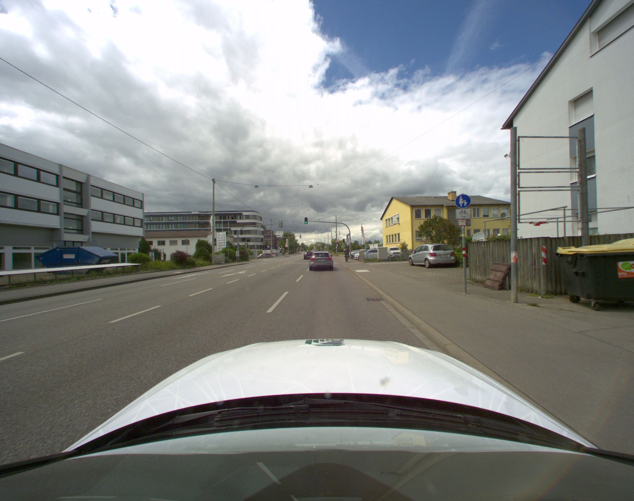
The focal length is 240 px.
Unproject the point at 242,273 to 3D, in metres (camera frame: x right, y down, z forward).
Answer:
(-5.77, 1.78, 17.32)

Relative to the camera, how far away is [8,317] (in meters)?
6.36

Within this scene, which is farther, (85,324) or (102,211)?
(102,211)

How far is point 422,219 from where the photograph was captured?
36.1 metres

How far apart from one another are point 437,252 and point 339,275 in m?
6.42

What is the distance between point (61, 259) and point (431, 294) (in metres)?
24.6

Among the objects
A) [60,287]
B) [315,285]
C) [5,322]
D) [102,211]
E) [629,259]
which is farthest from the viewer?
[102,211]

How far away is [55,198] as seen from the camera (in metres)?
29.6

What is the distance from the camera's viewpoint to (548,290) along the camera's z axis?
6.44m

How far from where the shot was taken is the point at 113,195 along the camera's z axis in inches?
1537

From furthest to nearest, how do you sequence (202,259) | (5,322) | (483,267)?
1. (202,259)
2. (483,267)
3. (5,322)

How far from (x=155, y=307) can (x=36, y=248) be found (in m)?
36.4

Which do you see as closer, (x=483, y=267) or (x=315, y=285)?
(x=483, y=267)

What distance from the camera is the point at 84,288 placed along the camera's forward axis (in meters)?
11.4

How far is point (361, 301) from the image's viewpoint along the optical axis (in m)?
7.25

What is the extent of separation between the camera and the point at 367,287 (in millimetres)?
9879

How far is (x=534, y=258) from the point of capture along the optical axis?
6.71 m

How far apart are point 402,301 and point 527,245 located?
405 cm

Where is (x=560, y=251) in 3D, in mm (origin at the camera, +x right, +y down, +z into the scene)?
(5708, 64, 5678)

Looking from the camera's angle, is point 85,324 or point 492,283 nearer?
point 85,324

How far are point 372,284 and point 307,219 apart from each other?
27611 mm

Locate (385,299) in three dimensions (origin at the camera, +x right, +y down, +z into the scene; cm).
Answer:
(196, 153, 732)

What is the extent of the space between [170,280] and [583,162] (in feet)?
60.3
